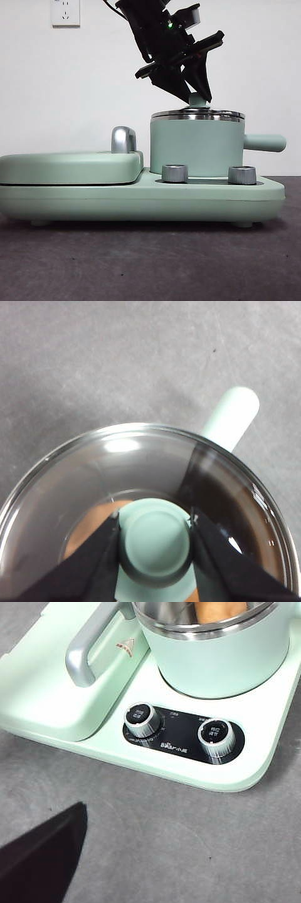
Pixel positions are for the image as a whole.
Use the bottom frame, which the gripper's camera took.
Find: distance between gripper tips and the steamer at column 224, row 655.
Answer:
227 millimeters
